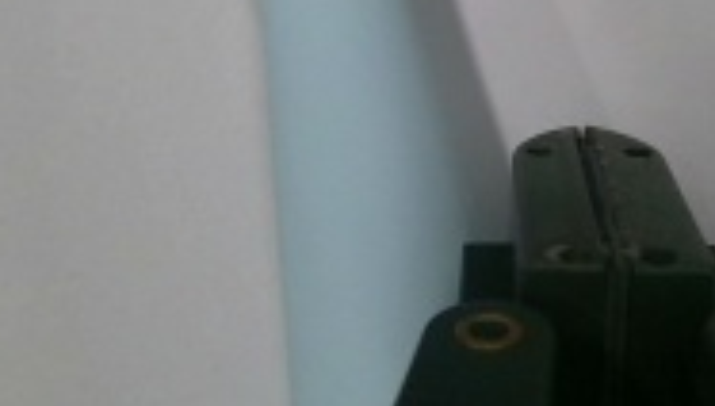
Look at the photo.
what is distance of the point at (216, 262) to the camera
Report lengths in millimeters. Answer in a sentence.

From the viewpoint of this photo, the point at (216, 262) is 131 mm away.

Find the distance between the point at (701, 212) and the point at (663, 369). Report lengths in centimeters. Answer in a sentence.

The straight-line distance between the point at (701, 212) and the point at (663, 369) is 5.0 cm.

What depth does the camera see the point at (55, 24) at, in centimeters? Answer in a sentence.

In this image, the depth of the point at (55, 24) is roughly 14.7 cm.

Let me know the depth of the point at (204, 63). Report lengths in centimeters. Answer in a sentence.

The point at (204, 63) appears at a camera distance of 13.9 cm.

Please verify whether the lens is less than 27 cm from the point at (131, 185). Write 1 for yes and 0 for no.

1

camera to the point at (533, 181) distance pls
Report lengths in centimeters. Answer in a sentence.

From the viewpoint of this photo, the point at (533, 181) is 8.8 cm away.

